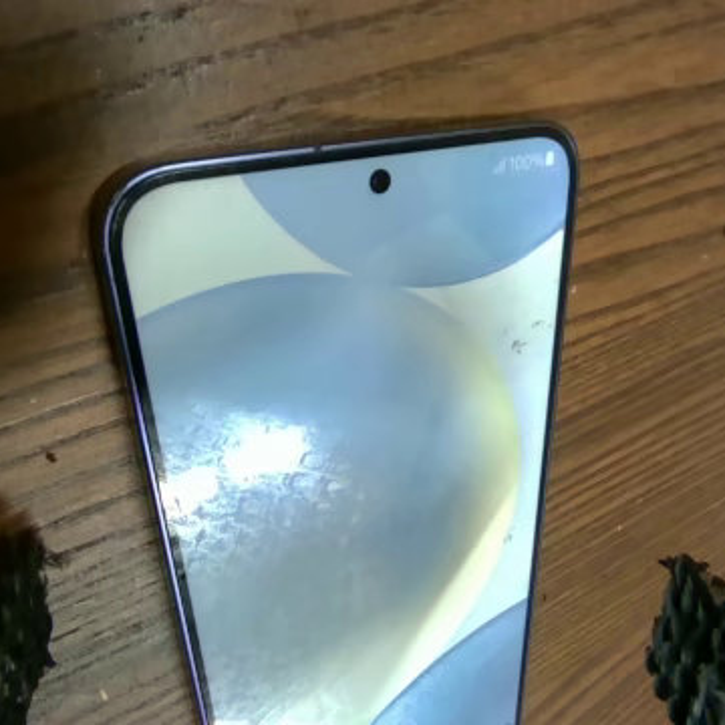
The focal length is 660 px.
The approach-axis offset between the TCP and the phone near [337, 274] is 18 mm.
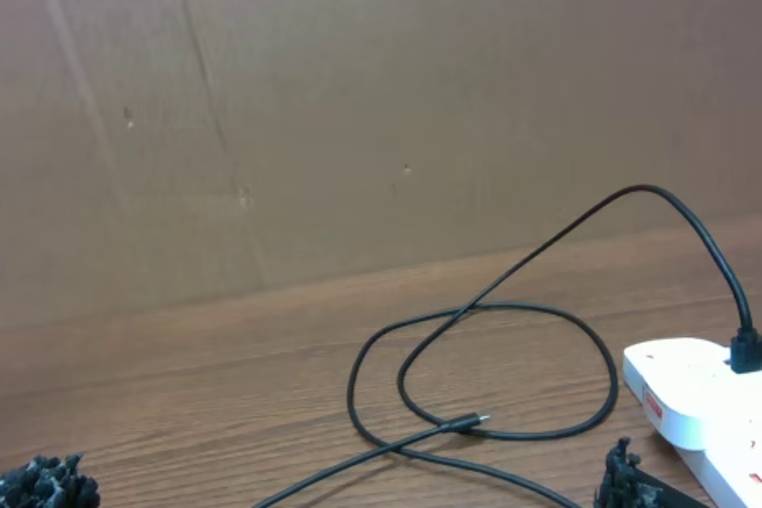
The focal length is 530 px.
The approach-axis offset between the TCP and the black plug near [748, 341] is 167 mm.
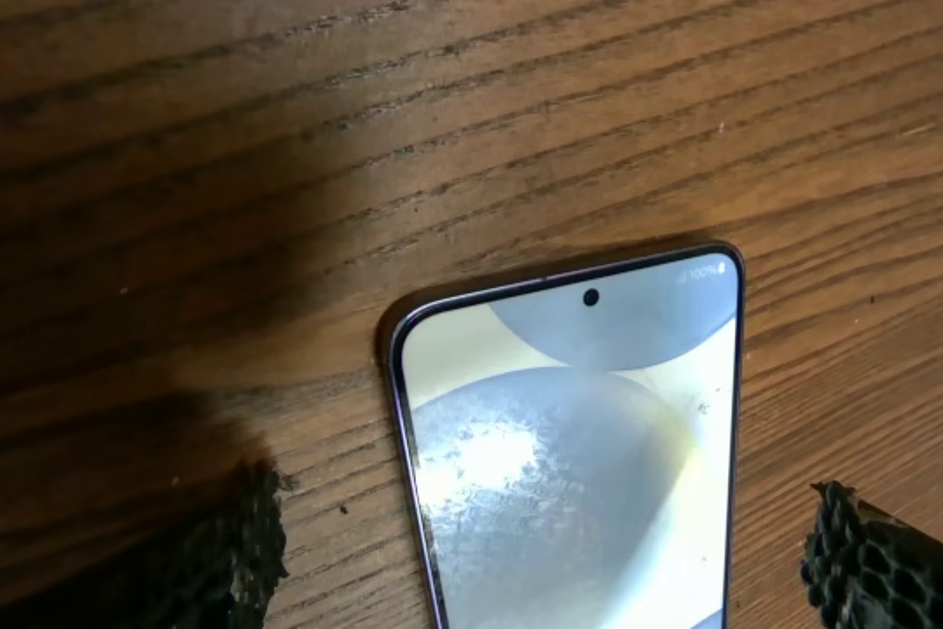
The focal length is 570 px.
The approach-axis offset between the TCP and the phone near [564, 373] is 22 mm.
